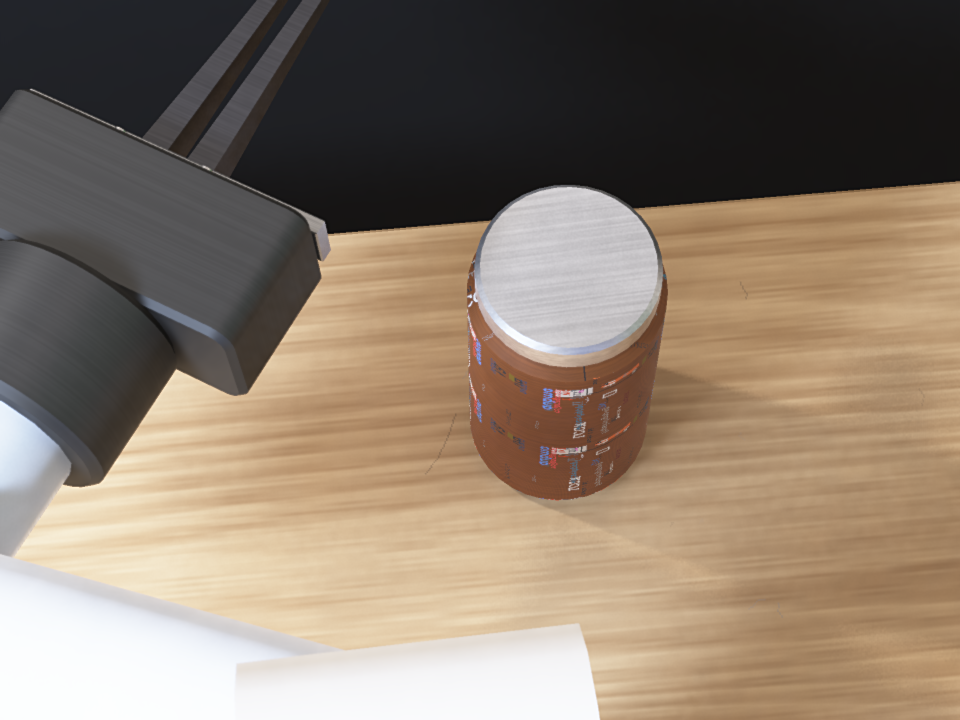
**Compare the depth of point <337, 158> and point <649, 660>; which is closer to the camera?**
Point <649, 660>

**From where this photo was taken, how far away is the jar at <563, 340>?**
Roughly 842 millimeters

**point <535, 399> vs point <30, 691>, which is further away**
Point <535, 399>

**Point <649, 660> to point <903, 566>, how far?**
Roughly 113 millimeters

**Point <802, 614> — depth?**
Roughly 960 millimeters

